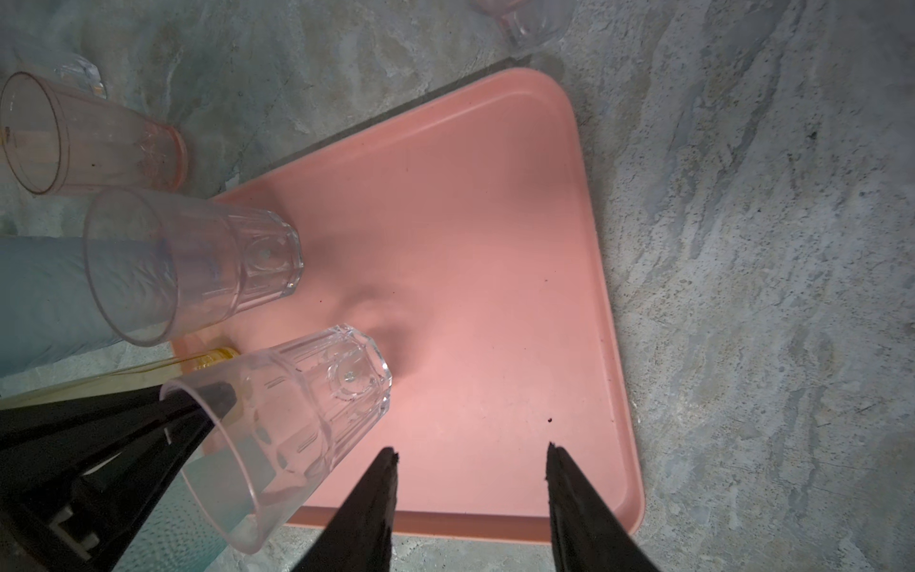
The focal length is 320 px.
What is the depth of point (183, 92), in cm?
27.1
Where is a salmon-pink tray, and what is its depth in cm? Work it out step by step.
Location: (494, 248)
Endpoints: (355, 134), (431, 535)
Size in the image = sqrt((431 - 355)^2 + (535 - 134)^2) = 408 px
Physical size ≈ 27.3 cm
Distance = focal length * physical size / size in the image = 320 * 27.3 / 408 = 21.4 cm
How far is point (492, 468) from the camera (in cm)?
22.3
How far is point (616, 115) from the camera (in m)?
0.174
